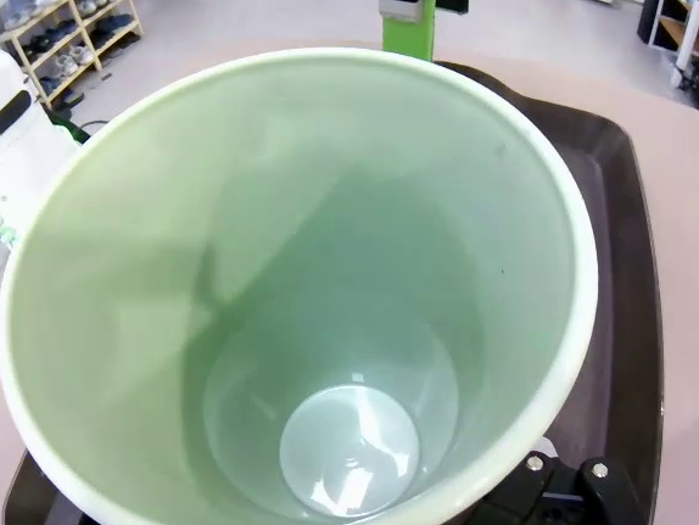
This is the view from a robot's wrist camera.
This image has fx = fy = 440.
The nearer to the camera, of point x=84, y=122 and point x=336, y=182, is point x=336, y=182.
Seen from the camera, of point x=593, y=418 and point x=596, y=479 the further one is point x=593, y=418.
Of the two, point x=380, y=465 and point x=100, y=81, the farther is point x=100, y=81.
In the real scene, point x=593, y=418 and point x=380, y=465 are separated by 11 cm, point to point.
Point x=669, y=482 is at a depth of 15 cm.
